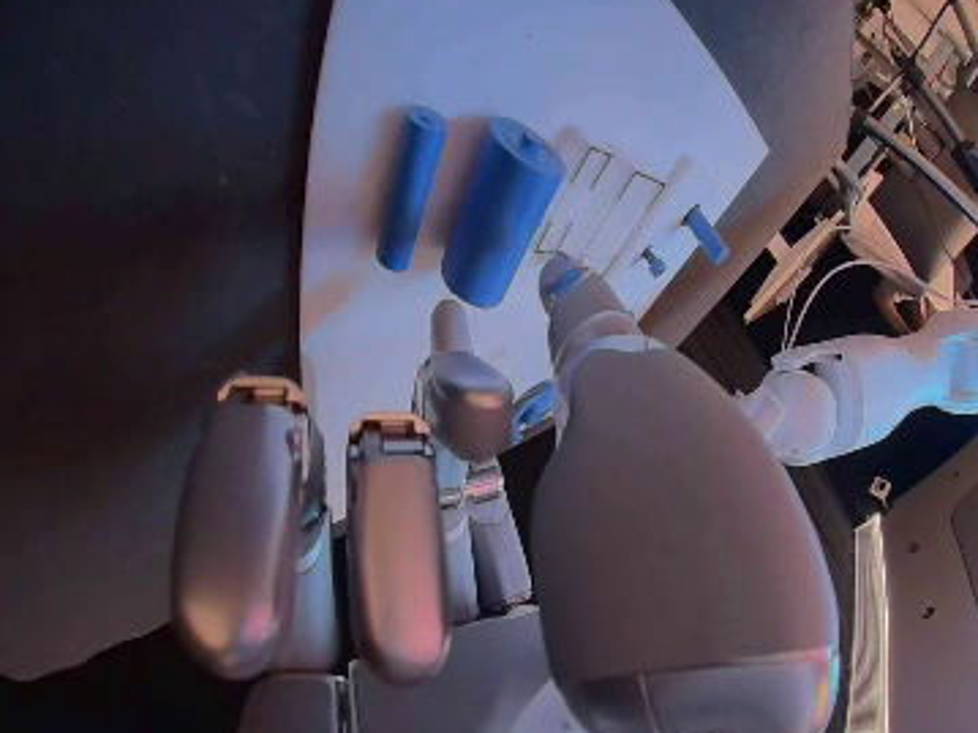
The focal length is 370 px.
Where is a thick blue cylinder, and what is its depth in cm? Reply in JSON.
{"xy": [516, 181], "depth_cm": 11.6}
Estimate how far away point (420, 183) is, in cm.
10.8
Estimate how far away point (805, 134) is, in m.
0.326
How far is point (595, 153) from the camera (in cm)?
15.3
